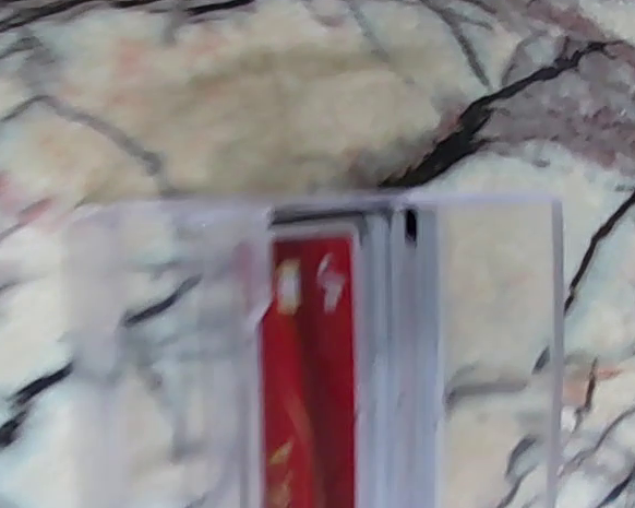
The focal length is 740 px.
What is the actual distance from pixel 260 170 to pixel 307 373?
0.073 meters

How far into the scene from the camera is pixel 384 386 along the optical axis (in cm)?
14.6

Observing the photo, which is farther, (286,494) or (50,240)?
(50,240)

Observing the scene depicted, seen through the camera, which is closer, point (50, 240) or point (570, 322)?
point (50, 240)

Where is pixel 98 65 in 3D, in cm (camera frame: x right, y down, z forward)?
(-6.4, -5.6, 20.4)

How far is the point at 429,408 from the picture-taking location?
150 millimetres

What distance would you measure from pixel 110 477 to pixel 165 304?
0.055 meters

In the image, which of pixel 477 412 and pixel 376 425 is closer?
pixel 376 425

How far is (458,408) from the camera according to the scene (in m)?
0.222

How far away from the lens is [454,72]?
223mm

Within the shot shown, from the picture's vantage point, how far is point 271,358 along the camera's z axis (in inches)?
6.75

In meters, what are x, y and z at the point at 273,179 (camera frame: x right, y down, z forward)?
(-0.013, -0.021, 0.213)

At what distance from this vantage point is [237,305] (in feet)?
0.690

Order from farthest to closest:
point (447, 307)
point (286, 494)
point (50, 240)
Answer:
point (447, 307)
point (50, 240)
point (286, 494)

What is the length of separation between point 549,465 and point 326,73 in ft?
0.475

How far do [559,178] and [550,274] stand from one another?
31 millimetres

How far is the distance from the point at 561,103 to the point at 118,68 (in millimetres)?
141

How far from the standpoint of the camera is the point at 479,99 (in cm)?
22.4

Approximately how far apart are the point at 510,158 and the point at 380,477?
12.0 cm

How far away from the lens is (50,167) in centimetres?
20.2

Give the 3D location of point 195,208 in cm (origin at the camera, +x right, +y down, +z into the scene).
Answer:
(-3.5, -1.3, 20.9)

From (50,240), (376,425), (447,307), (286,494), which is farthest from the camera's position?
(447,307)

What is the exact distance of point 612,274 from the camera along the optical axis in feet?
0.762
